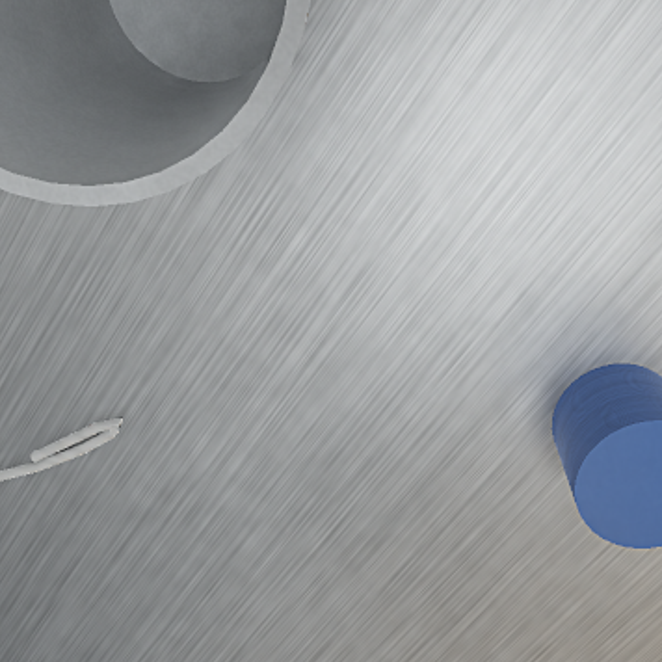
Who's farther from the camera here, point column 324, row 577 or the cup near column 82, row 25?
point column 324, row 577
Not the pixel distance, the real one: how far is point column 465, row 631 from point column 6, row 12, in millimeters?
206 mm
How much more remote from the camera is point column 378, row 317 than the cylinder near column 635, row 458, in millimeters?
33 mm
Measure point column 192, row 121 to the cup near column 82, row 25, straight line. Answer in millimeters.
44 mm
Which is closest to the camera between point column 192, row 121 and point column 285, row 183?
point column 192, row 121
